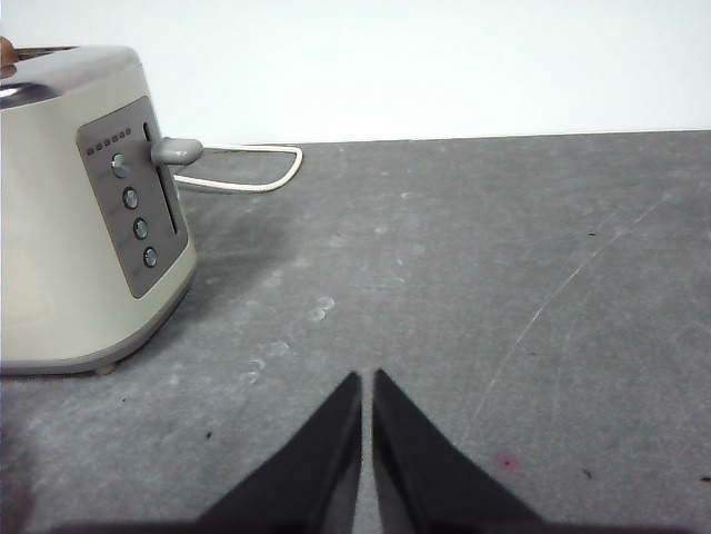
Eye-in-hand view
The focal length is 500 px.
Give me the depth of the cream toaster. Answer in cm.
29.0 centimeters
